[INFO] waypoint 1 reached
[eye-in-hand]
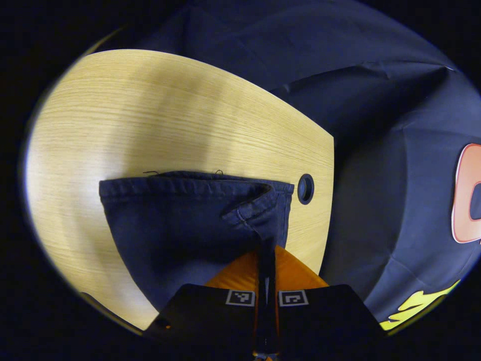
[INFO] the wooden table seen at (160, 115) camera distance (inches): 5
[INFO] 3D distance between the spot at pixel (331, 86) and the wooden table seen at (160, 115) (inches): 19
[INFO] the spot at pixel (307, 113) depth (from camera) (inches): 17
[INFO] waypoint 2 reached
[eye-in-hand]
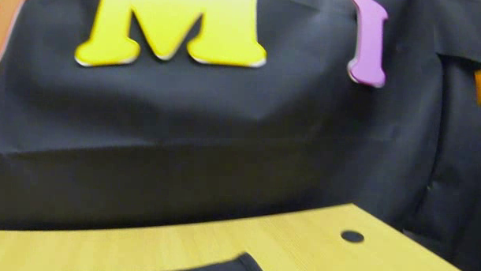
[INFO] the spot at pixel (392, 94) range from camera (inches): 24
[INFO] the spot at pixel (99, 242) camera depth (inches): 15
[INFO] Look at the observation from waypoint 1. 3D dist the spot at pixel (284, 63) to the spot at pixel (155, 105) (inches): 17
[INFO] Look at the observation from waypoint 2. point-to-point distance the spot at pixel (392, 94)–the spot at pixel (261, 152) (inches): 17
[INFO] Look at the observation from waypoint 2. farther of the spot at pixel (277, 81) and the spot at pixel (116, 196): spot at pixel (277, 81)
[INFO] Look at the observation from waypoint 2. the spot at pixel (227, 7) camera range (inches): 17
